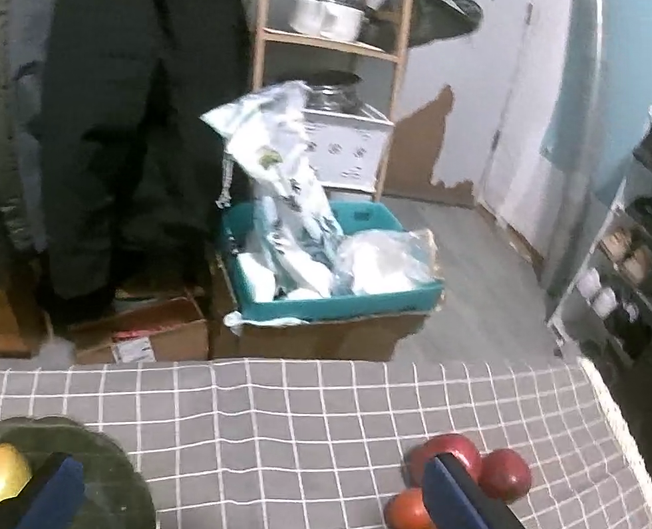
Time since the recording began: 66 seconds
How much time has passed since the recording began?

66 seconds

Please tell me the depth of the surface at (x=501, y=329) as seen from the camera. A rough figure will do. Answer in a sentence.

The photo places the surface at (x=501, y=329) at a depth of 126 centimeters.

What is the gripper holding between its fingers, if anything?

Nothing

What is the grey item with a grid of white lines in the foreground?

A tablecloth

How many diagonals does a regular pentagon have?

Five

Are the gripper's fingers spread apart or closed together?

Spread apart

